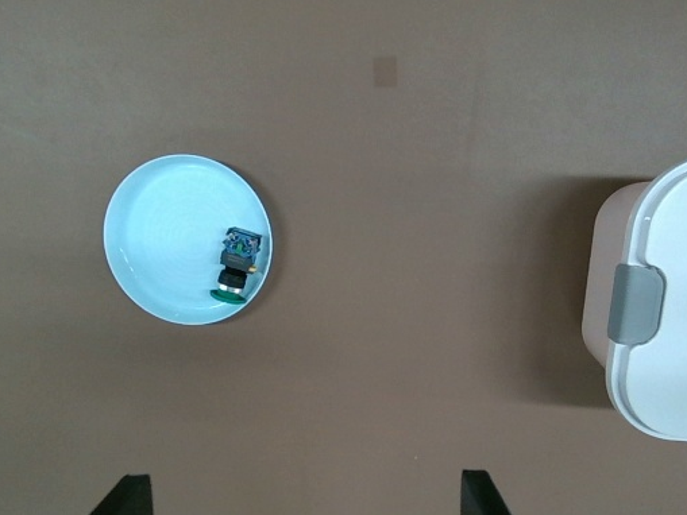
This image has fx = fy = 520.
[request] For the grey clip seen at (637,305) and the spot at pixel (370,223), whose distance to the camera is larger? Use a full sentence.
[reply] Between the grey clip seen at (637,305) and the spot at pixel (370,223), the more distant from the lens is the spot at pixel (370,223).
[request] Say the depth of the plate seen at (165,225). Use a full sentence.
[reply] From where the picture was taken, the plate seen at (165,225) is about 58 centimetres away.
[request] Kindly provide the distance between the plate seen at (165,225) and the grey clip seen at (637,305). Use a full sentence.
[reply] The Euclidean distance from the plate seen at (165,225) to the grey clip seen at (637,305) measures 47 centimetres.
[request] Compute the depth of the spot at pixel (406,186) in camera coordinates. Use a full sentence.
[reply] The camera sees the spot at pixel (406,186) at a depth of 56 centimetres.
[request] Please estimate how far the spot at pixel (450,15) lies from the spot at pixel (649,372). Use a full sentence.
[reply] The spot at pixel (450,15) and the spot at pixel (649,372) are 38 centimetres apart.
